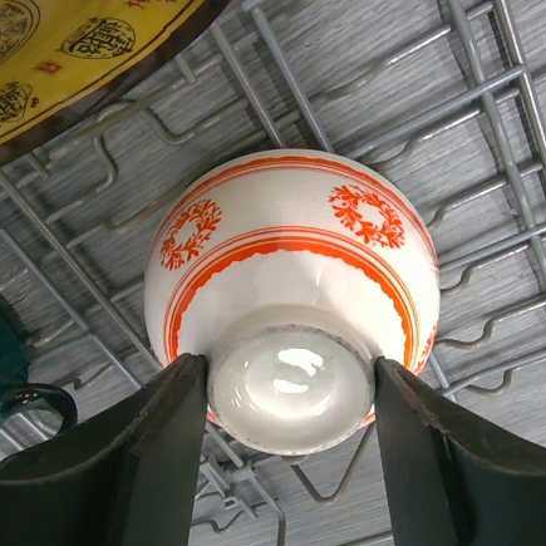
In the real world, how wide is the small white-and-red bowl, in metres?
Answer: 0.086 m
